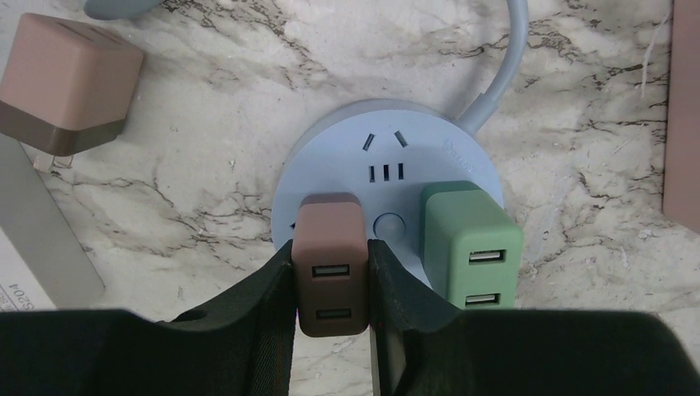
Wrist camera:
Checking: how far is the surface at <398, 49> from the surface at <357, 22>? -> 2.2 centimetres
For this image, determine the depth of the surface at <654, 228>. -> 20.8 centimetres
Quick one: depth of the surface at <357, 22>? -> 15.8 centimetres
Depth estimate for the surface at <375, 110>, please. -> 14.6 centimetres
Looking at this photo, what's the depth of the surface at <398, 49>? -> 16.3 centimetres
Can you tell how far the surface at <154, 26> is from the camera? -> 15.4 centimetres
